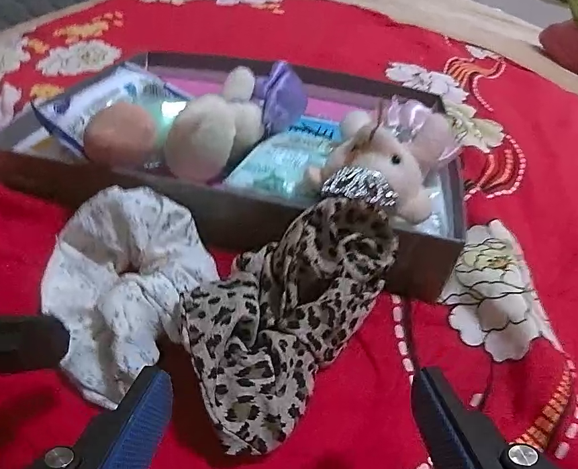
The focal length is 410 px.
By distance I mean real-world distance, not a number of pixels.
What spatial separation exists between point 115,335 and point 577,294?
25.9 cm

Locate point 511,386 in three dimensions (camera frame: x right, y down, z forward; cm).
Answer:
(9.4, 6.2, 14.8)

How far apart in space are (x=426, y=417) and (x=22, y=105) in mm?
409

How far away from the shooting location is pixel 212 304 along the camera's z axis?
150 millimetres

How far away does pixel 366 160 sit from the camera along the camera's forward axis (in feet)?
0.59

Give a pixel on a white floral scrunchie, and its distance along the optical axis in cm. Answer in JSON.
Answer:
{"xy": [121, 286], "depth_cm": 15.6}

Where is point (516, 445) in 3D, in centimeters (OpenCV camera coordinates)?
(4.8, 4.4, 7.0)

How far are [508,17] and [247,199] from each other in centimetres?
161.4

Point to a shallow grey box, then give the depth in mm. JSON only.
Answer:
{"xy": [235, 216], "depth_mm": 196}

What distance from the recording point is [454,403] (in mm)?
88

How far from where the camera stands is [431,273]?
18.8 centimetres

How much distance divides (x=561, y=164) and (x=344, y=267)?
12.42 inches

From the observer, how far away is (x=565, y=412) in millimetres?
128

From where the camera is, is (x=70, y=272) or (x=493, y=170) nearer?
(x=70, y=272)

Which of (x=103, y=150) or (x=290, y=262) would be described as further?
(x=103, y=150)

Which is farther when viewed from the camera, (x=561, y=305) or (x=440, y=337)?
(x=561, y=305)

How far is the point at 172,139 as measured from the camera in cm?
20.9

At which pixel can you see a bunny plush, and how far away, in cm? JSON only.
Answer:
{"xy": [389, 159], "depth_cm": 18.2}

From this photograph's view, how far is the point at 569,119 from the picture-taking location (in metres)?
0.45

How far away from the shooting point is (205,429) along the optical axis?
5.51 inches
